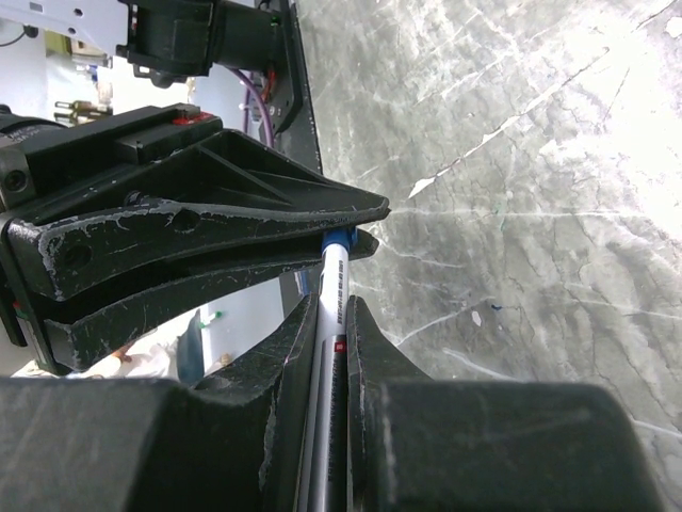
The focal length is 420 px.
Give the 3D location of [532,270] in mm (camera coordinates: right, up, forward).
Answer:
(83, -8, 190)

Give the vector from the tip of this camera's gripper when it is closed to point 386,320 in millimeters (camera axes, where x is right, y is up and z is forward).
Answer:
(31, -27, 139)

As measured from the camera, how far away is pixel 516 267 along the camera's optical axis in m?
0.197

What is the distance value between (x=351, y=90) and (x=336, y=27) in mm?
68

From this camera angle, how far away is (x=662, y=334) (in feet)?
0.476

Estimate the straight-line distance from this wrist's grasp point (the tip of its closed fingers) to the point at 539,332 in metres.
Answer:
0.099

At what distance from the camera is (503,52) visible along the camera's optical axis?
0.668 feet

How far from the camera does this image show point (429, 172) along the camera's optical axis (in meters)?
0.251

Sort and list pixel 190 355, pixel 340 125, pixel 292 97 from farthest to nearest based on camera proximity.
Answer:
pixel 190 355, pixel 292 97, pixel 340 125

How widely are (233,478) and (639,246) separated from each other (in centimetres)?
15.8

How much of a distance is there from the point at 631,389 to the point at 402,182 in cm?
17.0

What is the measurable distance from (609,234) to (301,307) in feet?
0.398

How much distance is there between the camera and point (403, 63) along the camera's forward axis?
0.893 ft

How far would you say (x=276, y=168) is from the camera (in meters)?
0.183

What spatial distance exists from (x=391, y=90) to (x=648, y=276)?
0.197 meters

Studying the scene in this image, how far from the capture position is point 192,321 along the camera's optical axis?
1012 mm

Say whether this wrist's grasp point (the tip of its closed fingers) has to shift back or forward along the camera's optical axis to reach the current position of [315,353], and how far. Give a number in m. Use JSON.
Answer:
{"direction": "back", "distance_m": 0.033}

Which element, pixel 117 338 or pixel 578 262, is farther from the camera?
pixel 578 262

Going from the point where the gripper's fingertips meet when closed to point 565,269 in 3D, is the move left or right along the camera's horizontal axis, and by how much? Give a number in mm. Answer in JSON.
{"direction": "right", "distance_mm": 97}

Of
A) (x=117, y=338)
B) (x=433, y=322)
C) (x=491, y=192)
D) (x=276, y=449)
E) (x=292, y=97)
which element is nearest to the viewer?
(x=276, y=449)

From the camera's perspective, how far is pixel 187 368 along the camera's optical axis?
39.53 inches

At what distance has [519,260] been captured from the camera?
0.196 m

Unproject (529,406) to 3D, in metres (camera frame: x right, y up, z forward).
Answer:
(0.014, -0.012, 0.033)

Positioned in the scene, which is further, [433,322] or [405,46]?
[405,46]

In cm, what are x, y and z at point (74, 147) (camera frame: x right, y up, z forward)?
(-8.9, 3.4, 13.4)

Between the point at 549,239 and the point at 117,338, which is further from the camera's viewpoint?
the point at 549,239

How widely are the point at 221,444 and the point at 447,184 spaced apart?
0.211 meters
